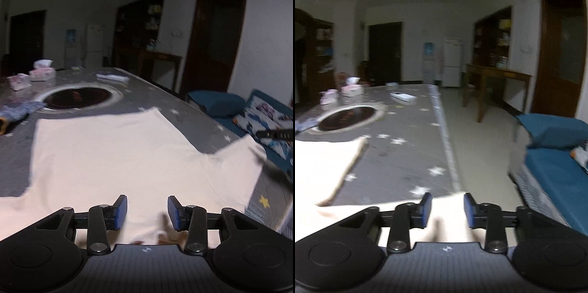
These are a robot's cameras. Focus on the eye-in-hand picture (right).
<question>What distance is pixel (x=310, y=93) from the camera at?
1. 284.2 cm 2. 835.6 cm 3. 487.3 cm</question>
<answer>1</answer>
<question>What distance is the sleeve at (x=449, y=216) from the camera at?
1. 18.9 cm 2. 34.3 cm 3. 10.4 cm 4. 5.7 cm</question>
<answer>1</answer>
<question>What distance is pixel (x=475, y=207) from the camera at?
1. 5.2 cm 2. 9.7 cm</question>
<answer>2</answer>
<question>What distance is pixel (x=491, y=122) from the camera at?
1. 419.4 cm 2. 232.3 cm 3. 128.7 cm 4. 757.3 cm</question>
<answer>2</answer>
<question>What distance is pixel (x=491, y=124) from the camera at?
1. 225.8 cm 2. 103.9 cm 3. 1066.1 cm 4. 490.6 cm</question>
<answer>1</answer>
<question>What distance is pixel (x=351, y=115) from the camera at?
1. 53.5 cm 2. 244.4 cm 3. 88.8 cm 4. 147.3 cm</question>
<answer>1</answer>
